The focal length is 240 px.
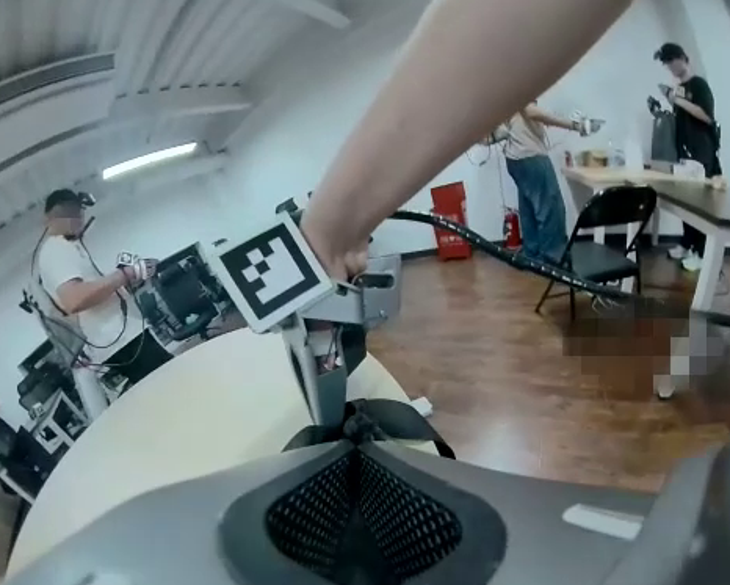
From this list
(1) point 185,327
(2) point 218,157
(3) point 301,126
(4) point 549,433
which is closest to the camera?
(4) point 549,433

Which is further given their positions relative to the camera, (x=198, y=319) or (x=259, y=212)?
(x=259, y=212)

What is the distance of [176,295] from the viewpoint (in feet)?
7.78

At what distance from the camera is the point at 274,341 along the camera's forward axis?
0.47m

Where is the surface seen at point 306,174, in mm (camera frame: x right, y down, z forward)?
(-792, -1644, 3103)

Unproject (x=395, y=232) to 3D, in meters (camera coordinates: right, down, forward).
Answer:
(0.390, -0.766, 3.010)

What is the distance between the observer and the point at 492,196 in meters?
2.27

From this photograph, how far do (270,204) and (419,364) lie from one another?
3472 mm

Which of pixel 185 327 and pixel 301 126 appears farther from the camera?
pixel 301 126

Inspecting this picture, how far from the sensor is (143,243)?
2942mm

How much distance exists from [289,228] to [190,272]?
3.13 metres

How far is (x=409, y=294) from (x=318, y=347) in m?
2.08

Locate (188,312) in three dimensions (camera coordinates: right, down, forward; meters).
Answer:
(-2.096, 0.188, 2.396)

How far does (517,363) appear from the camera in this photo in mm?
1086

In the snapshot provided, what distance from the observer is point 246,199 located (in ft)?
12.34

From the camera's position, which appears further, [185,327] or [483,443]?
[185,327]

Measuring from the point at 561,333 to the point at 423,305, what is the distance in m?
1.04

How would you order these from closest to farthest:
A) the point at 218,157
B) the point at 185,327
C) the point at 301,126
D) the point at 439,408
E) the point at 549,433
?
the point at 549,433, the point at 439,408, the point at 185,327, the point at 301,126, the point at 218,157

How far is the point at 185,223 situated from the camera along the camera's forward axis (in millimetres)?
3490

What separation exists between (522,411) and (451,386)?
364mm

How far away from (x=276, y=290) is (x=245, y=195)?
4425mm

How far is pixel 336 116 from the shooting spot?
2.52 meters

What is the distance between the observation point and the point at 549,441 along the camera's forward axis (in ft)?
2.20
